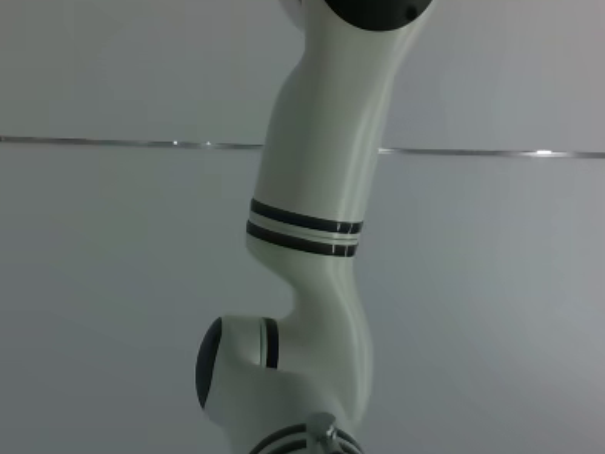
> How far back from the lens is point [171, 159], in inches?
32.1in
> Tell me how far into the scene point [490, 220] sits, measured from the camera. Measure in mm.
933mm
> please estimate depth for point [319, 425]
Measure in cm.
40.3cm
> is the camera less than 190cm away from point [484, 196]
yes
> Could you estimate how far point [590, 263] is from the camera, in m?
0.985m
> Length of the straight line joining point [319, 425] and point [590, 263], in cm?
65.1cm
